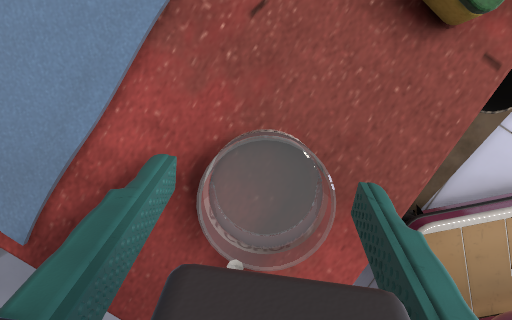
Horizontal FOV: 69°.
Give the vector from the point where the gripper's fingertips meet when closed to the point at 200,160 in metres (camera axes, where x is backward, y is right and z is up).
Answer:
(-0.040, -0.035, 0.011)

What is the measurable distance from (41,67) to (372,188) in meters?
0.180

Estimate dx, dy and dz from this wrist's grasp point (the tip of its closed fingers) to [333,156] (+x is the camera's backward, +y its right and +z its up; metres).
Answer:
(-0.038, 0.039, 0.013)

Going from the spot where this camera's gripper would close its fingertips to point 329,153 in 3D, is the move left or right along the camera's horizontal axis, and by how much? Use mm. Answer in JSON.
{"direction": "right", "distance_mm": 36}

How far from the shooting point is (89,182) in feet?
0.692

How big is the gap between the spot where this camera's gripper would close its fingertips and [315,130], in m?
0.054

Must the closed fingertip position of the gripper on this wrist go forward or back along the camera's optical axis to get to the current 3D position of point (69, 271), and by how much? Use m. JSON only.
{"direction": "back", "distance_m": 0.080}

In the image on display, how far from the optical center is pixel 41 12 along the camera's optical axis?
195mm

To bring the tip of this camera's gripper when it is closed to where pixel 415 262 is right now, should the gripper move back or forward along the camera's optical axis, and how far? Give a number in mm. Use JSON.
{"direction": "back", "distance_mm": 57}

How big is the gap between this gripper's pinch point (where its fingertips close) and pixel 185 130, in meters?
0.064

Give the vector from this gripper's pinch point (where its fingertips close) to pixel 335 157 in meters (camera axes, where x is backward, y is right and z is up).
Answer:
(-0.038, 0.040, 0.013)

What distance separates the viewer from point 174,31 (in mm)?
198

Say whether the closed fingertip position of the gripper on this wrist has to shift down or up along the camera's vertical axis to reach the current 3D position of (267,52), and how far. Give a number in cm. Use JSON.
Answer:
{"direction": "up", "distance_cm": 6.9}

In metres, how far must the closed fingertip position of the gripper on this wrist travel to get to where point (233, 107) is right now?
0.056

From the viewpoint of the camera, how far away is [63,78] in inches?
7.84

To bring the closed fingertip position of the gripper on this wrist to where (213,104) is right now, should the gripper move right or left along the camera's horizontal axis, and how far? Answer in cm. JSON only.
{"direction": "left", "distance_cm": 2.8}

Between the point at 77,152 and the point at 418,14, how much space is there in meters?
0.198

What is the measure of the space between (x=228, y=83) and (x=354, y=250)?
0.118 metres

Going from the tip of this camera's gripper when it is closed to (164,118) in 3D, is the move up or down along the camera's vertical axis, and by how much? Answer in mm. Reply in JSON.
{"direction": "up", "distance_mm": 34}

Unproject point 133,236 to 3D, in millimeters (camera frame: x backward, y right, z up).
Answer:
(-116, -38, -24)
